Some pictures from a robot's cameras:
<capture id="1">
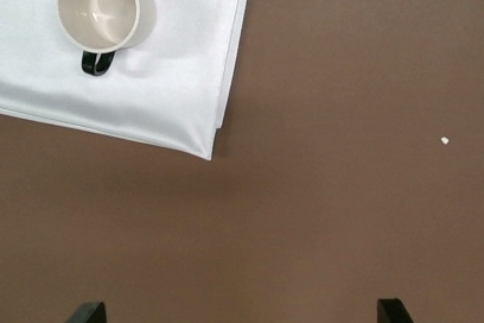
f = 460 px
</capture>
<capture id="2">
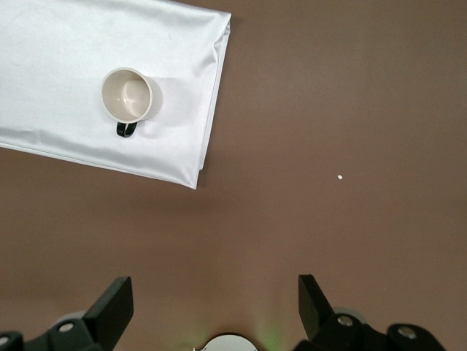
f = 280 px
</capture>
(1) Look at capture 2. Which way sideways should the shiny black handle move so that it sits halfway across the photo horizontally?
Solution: right
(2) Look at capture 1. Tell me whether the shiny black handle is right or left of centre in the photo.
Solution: left
